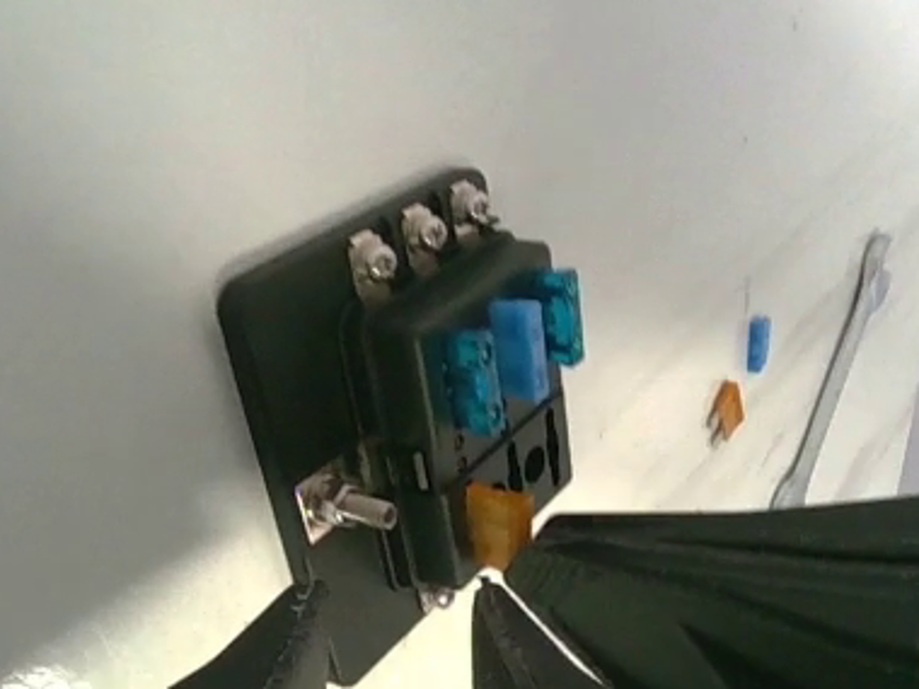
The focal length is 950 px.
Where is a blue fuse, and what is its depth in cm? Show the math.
Position in the image: (513, 317)
Edge pixels: (513, 301), (527, 399)
Size in the image = √((527 − 513)² + (399 − 301)²) = 99 px
True size ≈ 1.8 cm
Depth = focal length × true size / size in the image = 950 × 1.8 / 99 = 17.3 cm
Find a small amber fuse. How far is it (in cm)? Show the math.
Position in the image: (499, 513)
Edge pixels: (467, 524), (529, 531)
Size in the image = √((529 − 467)² + (531 − 524)²) = 62 px
True size ≈ 1.2 cm
Depth = focal length × true size / size in the image = 950 × 1.2 / 62 = 18.4 cm
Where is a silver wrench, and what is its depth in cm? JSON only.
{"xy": [874, 281], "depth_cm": 47.5}
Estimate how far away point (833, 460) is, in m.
0.48
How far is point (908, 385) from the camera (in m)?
0.59
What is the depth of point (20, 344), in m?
0.12
